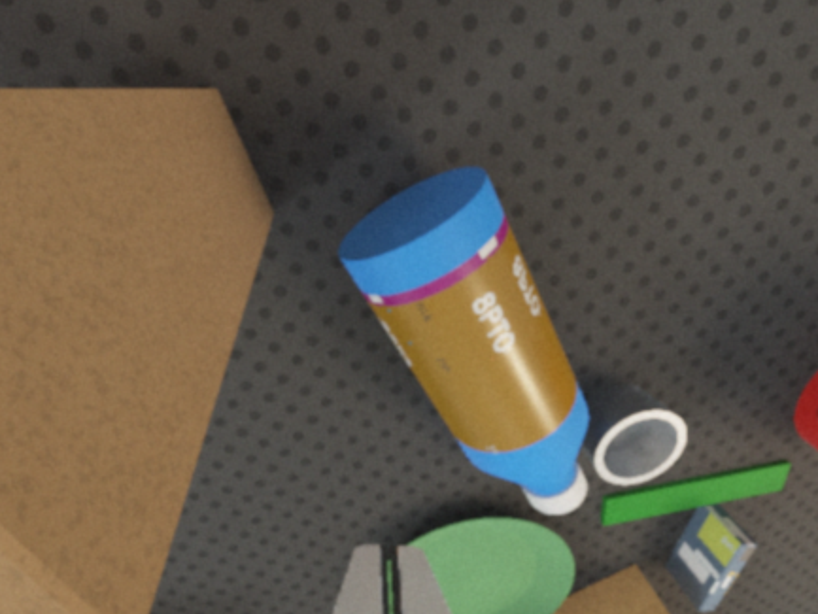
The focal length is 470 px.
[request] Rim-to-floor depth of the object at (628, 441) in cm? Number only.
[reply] 2.0
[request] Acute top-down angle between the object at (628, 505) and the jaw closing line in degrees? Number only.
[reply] 11
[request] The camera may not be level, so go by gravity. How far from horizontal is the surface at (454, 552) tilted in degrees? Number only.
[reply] 0
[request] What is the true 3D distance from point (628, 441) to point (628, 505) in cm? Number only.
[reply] 5.7
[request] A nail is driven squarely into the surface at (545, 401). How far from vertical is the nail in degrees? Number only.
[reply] 21
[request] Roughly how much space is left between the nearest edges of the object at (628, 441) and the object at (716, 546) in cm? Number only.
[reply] 8.5
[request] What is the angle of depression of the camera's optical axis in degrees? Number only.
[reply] 63
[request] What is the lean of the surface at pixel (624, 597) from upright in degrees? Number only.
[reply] 0
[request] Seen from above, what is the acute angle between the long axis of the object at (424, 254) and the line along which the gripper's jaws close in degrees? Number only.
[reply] 58
